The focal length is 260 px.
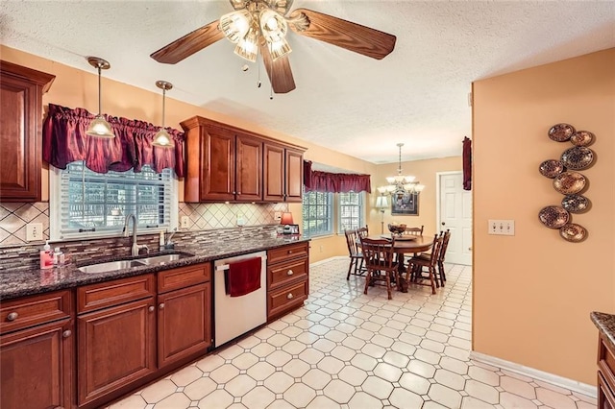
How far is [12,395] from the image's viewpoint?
1356 mm

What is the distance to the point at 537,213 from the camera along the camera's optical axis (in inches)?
79.3

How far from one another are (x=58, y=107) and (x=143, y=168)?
746 mm

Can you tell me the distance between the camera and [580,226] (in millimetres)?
1875

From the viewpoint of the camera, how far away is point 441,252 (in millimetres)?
4055

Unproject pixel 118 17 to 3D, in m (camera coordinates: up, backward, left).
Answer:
(1.10, -1.54, 1.12)

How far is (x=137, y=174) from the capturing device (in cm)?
251

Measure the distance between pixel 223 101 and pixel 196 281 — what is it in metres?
1.85

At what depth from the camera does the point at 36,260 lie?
6.20 feet

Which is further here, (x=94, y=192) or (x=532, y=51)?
(x=94, y=192)

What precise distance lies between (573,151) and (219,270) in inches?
113

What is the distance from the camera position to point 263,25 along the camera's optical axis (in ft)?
3.88

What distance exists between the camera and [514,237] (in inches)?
82.9

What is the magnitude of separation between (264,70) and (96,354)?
2.33 meters

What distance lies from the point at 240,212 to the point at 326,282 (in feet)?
6.39

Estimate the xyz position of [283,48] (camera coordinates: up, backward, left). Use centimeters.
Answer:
(78, -131, 12)

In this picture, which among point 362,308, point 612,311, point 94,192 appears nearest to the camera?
point 612,311

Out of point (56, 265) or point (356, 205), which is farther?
point (356, 205)

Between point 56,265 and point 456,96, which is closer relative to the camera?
point 56,265

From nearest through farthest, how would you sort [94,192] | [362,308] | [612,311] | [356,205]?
[612,311]
[94,192]
[362,308]
[356,205]

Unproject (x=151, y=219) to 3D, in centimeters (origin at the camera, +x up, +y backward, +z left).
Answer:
(-15, -257, 154)

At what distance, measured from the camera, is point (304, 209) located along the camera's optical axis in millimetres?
5445

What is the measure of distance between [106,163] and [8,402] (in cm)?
161
